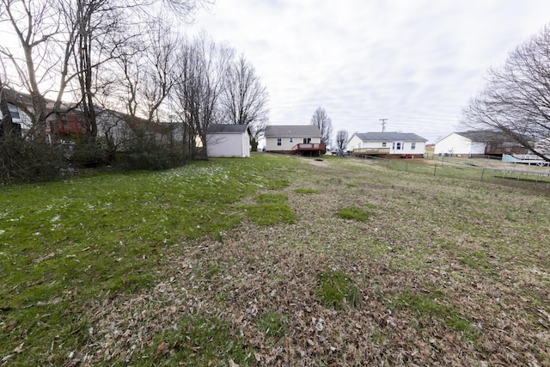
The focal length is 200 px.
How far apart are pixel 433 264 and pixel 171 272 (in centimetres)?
423

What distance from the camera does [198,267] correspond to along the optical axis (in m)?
3.16

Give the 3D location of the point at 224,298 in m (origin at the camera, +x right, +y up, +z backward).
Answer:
(-0.64, -1.47, -2.58)

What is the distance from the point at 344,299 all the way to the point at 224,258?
6.40 ft

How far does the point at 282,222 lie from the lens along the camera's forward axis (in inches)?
196

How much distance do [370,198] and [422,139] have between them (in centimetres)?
3424

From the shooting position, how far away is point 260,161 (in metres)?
18.2

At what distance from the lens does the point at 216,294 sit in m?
2.64

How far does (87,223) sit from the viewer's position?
162 inches

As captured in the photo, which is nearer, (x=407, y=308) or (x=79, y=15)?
(x=407, y=308)

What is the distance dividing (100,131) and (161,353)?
1258 centimetres

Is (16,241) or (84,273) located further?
(16,241)

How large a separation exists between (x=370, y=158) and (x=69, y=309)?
3168cm

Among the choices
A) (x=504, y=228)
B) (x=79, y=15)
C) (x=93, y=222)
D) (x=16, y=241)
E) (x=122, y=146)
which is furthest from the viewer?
(x=122, y=146)

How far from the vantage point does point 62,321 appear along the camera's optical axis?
6.89 feet

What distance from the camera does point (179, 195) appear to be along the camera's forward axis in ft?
20.9

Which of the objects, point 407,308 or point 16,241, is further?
point 16,241

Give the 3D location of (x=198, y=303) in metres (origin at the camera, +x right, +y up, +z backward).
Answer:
(-0.93, -1.48, -2.48)

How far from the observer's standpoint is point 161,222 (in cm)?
450

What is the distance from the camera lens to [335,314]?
240 centimetres

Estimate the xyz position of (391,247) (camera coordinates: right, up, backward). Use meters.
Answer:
(2.25, -1.24, -3.89)

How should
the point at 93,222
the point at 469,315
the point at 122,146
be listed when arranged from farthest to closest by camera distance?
the point at 122,146
the point at 93,222
the point at 469,315

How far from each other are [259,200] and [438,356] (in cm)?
521
